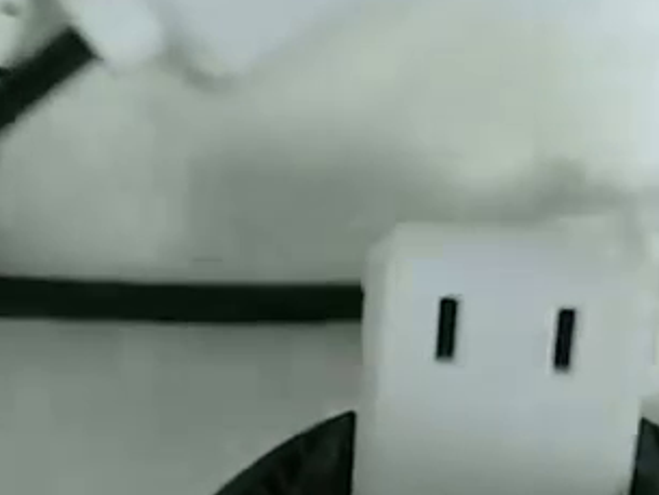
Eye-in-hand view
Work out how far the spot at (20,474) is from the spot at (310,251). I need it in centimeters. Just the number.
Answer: 5
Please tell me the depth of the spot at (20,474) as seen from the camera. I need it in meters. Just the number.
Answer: 0.15
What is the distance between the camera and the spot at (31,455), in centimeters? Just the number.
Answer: 15
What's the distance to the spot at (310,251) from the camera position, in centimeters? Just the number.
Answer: 16
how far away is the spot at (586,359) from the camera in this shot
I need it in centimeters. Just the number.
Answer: 11
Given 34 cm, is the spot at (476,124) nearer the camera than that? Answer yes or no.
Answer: yes
